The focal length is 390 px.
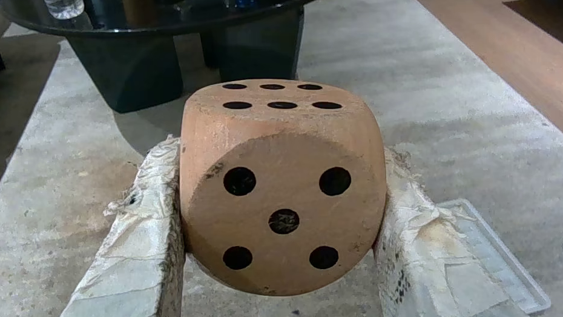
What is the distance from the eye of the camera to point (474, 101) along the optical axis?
4.094 feet

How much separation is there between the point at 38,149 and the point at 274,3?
86.8cm

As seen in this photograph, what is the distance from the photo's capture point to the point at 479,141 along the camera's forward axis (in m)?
1.113

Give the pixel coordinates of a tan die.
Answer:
(281, 156)

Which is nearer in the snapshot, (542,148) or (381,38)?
(542,148)

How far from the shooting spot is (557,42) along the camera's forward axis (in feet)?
4.898

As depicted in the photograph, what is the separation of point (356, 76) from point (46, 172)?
3.382 feet

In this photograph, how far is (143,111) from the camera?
1.256 metres

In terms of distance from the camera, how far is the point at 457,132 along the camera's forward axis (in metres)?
1.145

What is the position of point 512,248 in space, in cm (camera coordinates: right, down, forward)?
(48.7, 19.3, 86.7)

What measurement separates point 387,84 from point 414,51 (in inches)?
9.76

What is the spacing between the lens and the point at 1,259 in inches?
33.48

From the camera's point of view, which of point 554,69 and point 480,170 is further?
point 554,69

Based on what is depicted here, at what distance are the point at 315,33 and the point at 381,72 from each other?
1.186 ft

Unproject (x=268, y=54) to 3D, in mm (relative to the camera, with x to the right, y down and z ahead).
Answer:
(-39, -277, 1053)

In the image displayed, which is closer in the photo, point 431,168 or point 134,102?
point 431,168

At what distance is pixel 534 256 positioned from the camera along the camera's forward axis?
85.1 cm

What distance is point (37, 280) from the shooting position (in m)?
0.810
